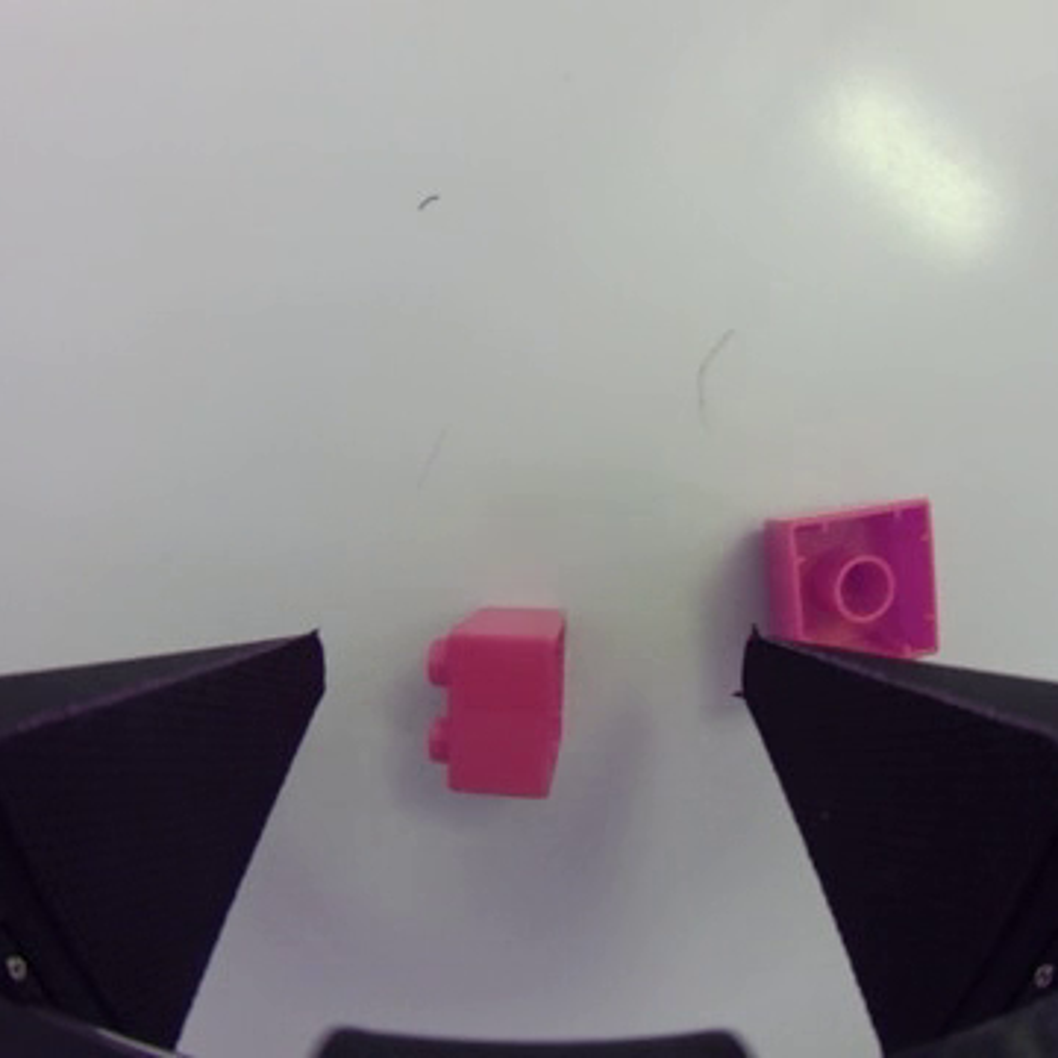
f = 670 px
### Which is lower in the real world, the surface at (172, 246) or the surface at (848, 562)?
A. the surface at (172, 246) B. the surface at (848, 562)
A.

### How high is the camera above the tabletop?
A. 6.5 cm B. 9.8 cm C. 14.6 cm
C.

